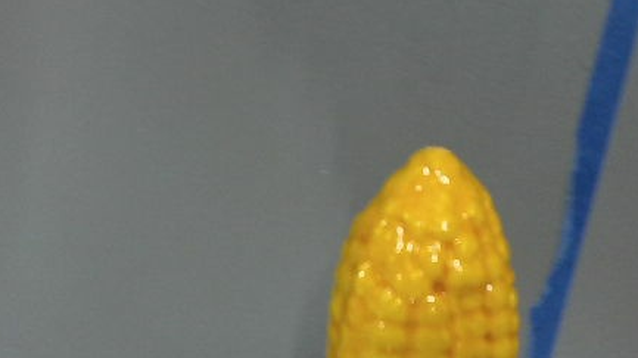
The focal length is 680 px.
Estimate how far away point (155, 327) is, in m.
0.239
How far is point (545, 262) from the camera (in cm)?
21.5
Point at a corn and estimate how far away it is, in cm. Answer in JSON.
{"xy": [423, 351], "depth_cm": 13.5}
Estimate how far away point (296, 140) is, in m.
0.224
